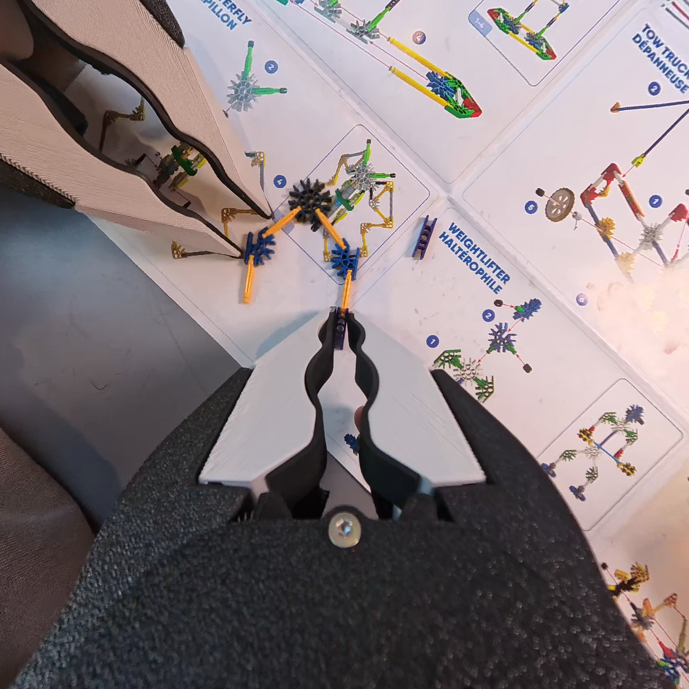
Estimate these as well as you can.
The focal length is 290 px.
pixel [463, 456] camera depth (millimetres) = 69
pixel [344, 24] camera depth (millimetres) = 154
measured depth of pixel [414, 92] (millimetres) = 155
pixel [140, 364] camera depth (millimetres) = 157
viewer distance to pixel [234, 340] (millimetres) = 158
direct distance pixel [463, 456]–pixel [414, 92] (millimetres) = 183
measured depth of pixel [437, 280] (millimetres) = 157
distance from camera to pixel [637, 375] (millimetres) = 156
